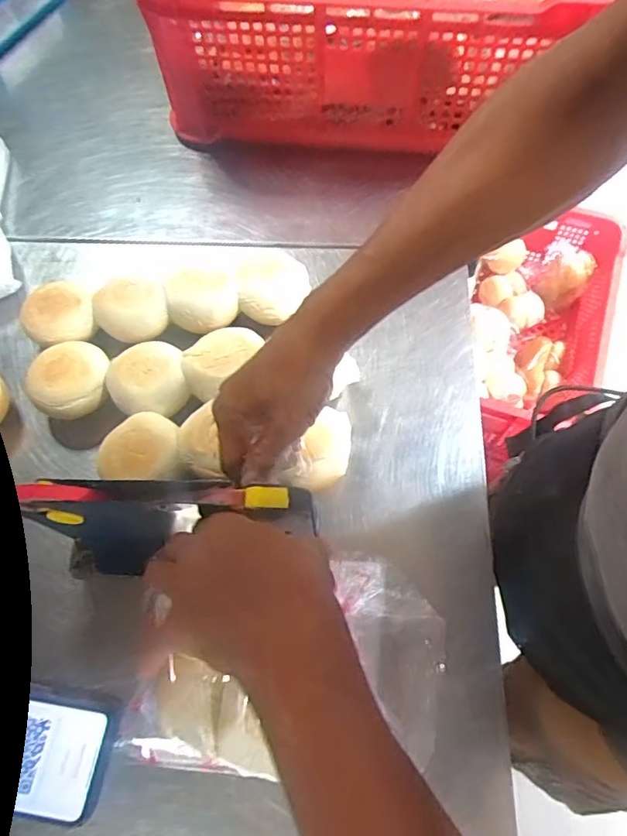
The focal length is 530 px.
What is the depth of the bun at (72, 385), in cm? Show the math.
Opposite edges: (24, 380), (105, 380)
Actual size ≈ 7.8 cm
Size in the image = 105 - 24 = 81 px
Distance from the camera = focal length · actual size / size in the image = 530 · 7.8 / 81 = 51.0 cm
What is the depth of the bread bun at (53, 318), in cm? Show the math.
Opposite edges: (19, 314), (93, 314)
Actual size ≈ 7.6 cm
Size in the image = 93 - 19 = 74 px
Distance from the camera = focal length · actual size / size in the image = 530 · 7.6 / 74 = 54.4 cm
